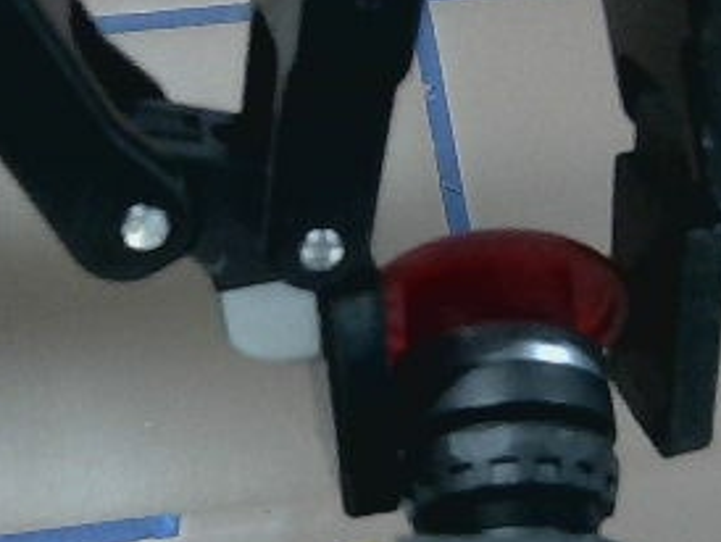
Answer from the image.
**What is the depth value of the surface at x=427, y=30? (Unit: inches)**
23.0 in from the camera.

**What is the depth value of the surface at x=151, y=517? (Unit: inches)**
19.6 in from the camera.

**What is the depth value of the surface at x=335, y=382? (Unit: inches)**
7.4 in from the camera.

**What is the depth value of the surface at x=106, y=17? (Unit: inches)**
22.9 in from the camera.

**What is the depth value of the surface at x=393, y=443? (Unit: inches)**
7.7 in from the camera.

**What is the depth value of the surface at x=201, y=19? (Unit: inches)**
23.0 in from the camera.

